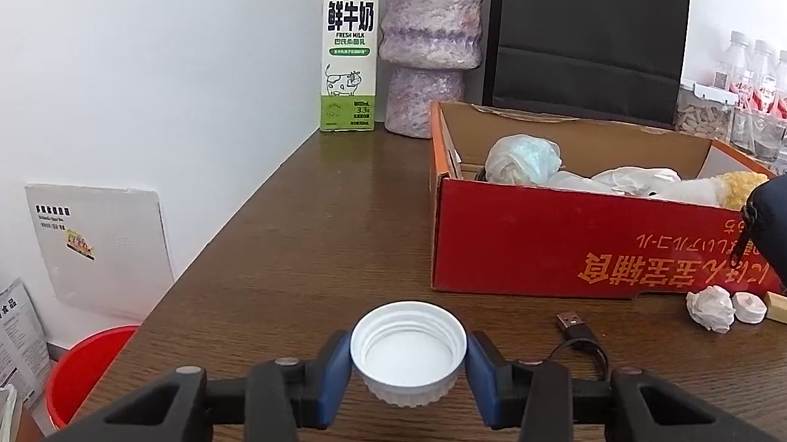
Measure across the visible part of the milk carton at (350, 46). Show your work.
Physical span ≈ 6.8 cm
Edges: (322, 45), (377, 47)
Span in the image = √((377 - 322)² + (47 - 45)²) = 55 px
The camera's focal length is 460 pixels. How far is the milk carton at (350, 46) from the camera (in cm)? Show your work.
Distance = focal length × physical span / span in the image = 460 × 6.8 / 55 = 56.9 cm
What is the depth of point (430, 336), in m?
0.15
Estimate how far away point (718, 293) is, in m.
0.23
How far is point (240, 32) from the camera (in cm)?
61.9
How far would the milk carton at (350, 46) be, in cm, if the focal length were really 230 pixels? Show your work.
Distance = focal length × physical span / span in the image = 230 × 6.8 / 55 = 28.4 cm
